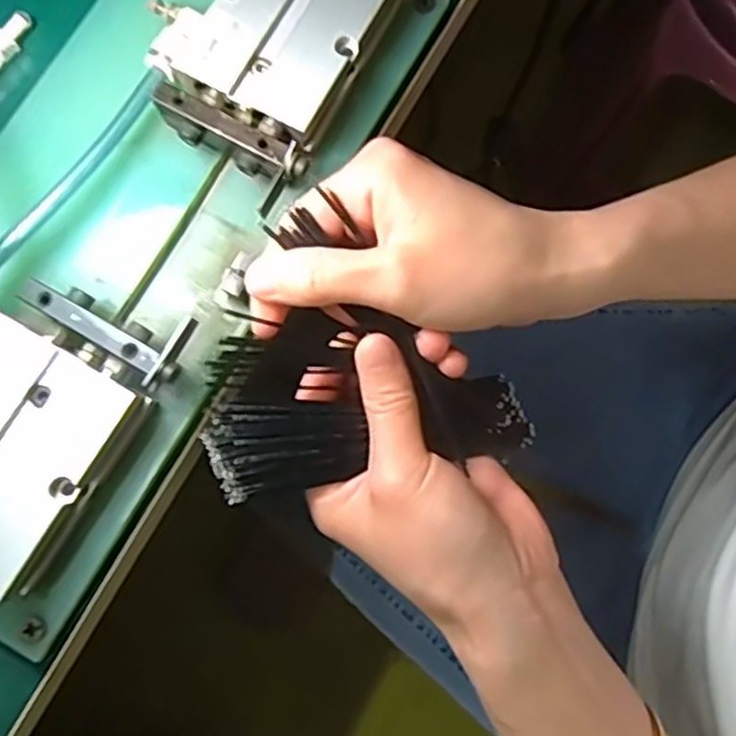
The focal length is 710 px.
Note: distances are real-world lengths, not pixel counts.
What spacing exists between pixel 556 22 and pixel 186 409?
791mm

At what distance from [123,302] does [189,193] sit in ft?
0.16

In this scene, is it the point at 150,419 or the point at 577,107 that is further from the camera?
the point at 577,107

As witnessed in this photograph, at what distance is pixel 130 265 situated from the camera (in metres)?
0.26

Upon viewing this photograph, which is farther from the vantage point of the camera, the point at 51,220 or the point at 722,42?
the point at 722,42

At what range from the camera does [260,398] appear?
0.26 metres

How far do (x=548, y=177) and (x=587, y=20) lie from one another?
19.7cm

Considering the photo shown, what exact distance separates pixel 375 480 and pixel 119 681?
0.85 m

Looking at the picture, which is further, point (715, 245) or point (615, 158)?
point (615, 158)

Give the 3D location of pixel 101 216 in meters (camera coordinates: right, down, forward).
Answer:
(-0.098, -0.056, 0.264)

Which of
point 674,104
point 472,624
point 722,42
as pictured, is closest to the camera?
point 472,624

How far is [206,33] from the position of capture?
253 millimetres

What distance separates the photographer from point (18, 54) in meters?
0.28

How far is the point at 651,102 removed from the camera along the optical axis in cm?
86.4

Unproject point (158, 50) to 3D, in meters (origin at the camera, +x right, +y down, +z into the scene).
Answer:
(-0.075, -0.114, 0.253)

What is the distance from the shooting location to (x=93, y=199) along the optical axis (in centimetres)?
26.4

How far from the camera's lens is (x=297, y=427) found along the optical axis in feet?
0.85

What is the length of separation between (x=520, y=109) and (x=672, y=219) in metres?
0.74

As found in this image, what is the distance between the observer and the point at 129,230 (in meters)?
0.26

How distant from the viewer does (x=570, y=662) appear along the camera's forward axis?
0.25m

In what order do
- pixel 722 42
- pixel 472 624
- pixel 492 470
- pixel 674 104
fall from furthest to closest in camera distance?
pixel 674 104 → pixel 722 42 → pixel 492 470 → pixel 472 624

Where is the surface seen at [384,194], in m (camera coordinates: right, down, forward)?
(0.006, -0.057, 0.231)
